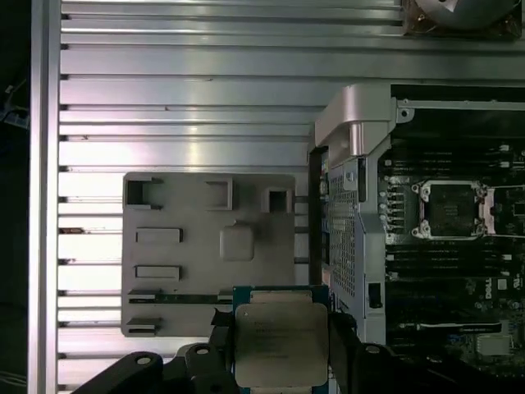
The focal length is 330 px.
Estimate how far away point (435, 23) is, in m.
0.427
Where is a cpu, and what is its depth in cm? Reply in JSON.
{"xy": [280, 343], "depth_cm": 14.9}
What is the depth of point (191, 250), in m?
0.411
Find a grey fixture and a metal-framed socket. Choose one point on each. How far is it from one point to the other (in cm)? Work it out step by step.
Grey fixture: pixel (209, 247), depth ≈ 41.2 cm
Metal-framed socket: pixel (450, 209), depth ≈ 41.0 cm
Offset in the image plane ≈ 31.0 cm
Depth offset = 41.2 - 41.0 = 0.2 cm
Total distance = √(offset in the image plane² + depth offset²) = √(31.0² + 0.2²) = 31.0 cm
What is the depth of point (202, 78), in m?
0.424
